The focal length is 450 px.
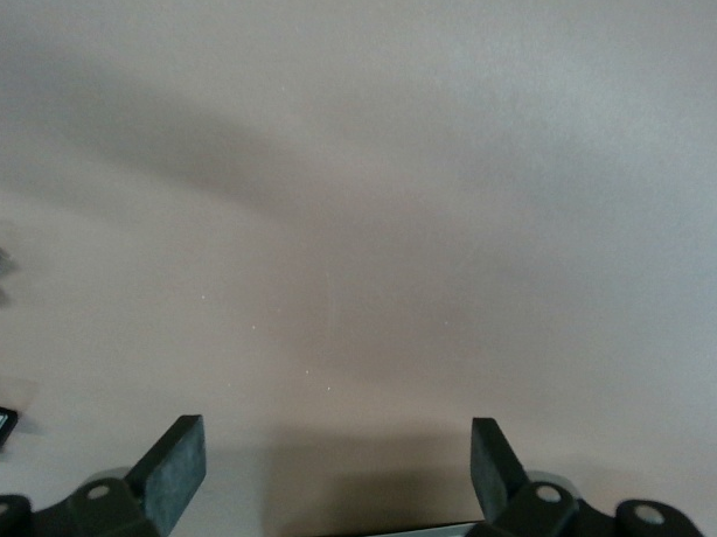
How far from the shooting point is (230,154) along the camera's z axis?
271mm

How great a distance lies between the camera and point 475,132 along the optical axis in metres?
0.280

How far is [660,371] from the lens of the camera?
15.95 inches

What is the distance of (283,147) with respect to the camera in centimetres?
27.2

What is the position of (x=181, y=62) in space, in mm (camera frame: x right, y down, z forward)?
(-95, -111, 245)

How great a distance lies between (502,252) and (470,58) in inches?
5.27

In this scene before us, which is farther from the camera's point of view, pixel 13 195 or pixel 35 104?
pixel 13 195

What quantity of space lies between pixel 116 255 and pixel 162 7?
15.2 cm

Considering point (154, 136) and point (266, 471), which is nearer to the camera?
point (154, 136)

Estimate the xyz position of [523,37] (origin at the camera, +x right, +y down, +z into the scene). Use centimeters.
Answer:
(9.4, -13.1, 25.5)

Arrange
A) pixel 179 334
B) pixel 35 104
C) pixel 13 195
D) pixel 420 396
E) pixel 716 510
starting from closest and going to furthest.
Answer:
pixel 35 104 < pixel 13 195 < pixel 179 334 < pixel 420 396 < pixel 716 510

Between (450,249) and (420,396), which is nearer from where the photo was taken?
(450,249)

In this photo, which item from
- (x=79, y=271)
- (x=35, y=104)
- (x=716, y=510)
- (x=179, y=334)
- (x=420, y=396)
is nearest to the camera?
(x=35, y=104)

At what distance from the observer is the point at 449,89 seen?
0.265 m

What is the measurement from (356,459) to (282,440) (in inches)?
2.94

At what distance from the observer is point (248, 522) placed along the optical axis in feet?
1.476

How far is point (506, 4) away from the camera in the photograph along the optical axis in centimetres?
24.6

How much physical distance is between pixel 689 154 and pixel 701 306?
144 millimetres

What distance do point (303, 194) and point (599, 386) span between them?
0.321m

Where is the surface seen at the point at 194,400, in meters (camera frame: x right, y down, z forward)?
(-0.132, 0.107, 0.364)

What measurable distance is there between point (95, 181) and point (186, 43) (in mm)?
99

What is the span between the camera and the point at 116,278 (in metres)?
0.304

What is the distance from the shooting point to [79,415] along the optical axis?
0.359 m
